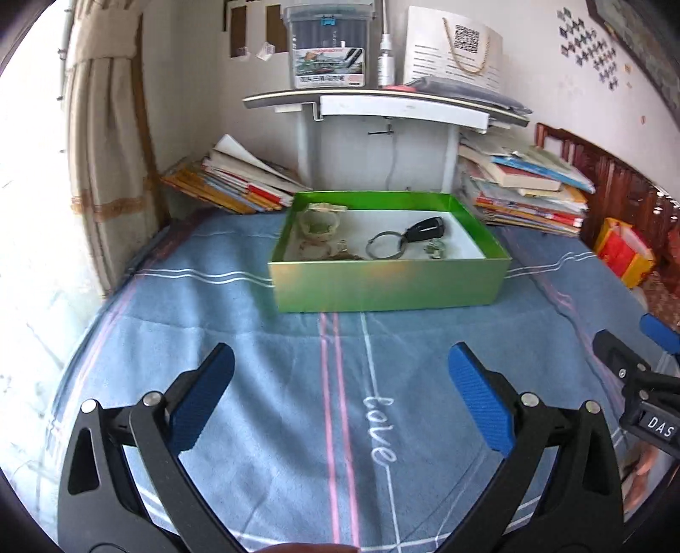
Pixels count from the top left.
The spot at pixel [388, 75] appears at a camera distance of 38.2cm.
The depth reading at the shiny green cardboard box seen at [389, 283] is 27.3cm.
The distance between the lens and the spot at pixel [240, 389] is 21.8cm.
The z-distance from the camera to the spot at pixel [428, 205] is 42.8cm.
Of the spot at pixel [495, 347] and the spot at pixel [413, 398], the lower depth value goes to the spot at pixel [413, 398].
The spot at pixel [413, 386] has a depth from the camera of 22.1cm.
